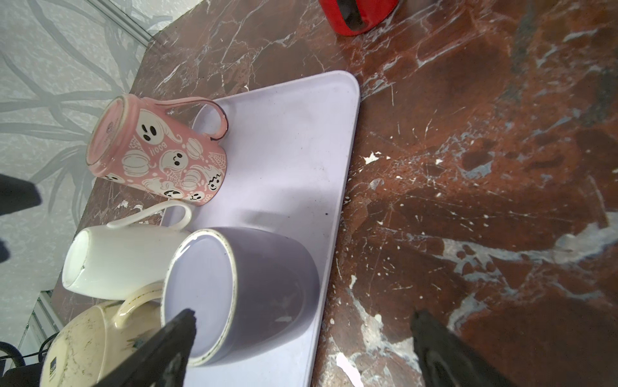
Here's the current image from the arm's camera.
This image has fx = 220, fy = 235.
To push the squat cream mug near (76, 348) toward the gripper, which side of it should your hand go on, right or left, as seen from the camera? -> left
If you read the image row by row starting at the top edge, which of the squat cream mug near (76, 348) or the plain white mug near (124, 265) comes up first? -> the plain white mug
